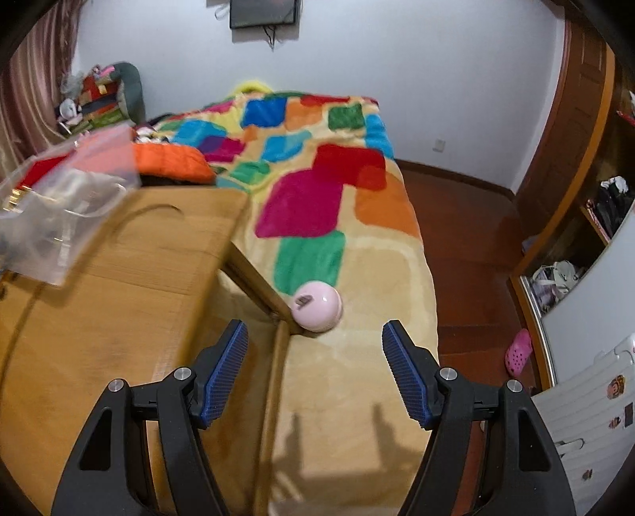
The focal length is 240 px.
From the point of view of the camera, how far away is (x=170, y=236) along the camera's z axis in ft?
0.546

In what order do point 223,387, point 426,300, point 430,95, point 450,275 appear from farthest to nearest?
point 430,95 → point 450,275 → point 426,300 → point 223,387

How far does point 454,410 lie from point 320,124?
2.064ft

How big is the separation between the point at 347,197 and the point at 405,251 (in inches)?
5.31

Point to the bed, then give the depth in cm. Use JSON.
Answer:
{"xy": [357, 377], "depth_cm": 24.0}

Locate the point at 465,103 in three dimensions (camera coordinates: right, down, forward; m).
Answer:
(1.044, -1.094, 1.158)

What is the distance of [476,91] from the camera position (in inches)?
41.79

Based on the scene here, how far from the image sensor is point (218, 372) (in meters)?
0.075

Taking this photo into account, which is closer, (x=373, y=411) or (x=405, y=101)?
(x=373, y=411)

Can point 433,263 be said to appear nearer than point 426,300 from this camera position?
No

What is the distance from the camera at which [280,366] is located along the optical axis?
0.268 m

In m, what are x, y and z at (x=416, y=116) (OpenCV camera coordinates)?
(0.693, -0.989, 1.319)

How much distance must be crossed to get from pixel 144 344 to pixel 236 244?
0.303 metres

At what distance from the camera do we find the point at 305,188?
415 millimetres

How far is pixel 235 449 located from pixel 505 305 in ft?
4.087

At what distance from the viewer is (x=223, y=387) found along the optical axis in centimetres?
7.7

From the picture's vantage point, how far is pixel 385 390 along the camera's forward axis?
0.733 ft

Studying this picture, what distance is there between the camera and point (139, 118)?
4.167ft
